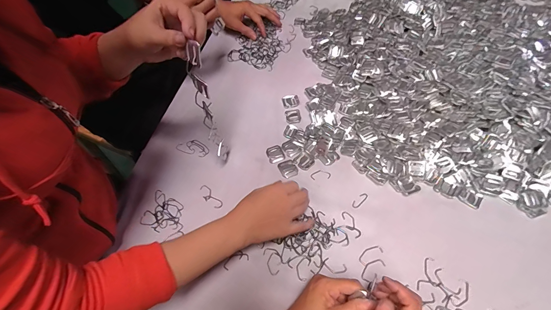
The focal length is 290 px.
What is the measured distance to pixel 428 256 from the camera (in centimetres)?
44.4

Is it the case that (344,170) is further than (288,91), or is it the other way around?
(288,91)

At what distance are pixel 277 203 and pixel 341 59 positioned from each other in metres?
0.405

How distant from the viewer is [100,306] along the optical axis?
0.277 metres

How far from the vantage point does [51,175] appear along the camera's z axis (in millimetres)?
283

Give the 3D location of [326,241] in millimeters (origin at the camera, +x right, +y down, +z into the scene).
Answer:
(81, 136, 465)

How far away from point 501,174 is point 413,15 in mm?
414

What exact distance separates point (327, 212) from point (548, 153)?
0.386m

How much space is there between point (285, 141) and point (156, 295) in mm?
346

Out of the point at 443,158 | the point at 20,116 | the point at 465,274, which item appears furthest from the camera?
the point at 443,158

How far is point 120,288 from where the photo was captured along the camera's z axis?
0.293 meters

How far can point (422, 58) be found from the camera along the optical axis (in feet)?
2.009

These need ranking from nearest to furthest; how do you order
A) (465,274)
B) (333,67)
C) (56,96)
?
(56,96), (465,274), (333,67)

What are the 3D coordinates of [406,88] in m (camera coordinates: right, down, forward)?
(0.257, -0.131, 0.578)

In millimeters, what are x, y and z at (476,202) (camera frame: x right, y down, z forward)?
(333, 79, 488)

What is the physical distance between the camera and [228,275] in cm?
44.0

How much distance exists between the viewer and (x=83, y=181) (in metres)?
0.387

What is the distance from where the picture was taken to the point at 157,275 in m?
0.315

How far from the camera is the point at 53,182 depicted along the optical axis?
0.295 metres

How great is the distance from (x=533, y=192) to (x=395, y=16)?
17.92 inches

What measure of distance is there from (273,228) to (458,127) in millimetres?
378

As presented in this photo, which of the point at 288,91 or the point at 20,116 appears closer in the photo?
the point at 20,116

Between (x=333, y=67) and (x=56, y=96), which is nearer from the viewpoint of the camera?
(x=56, y=96)
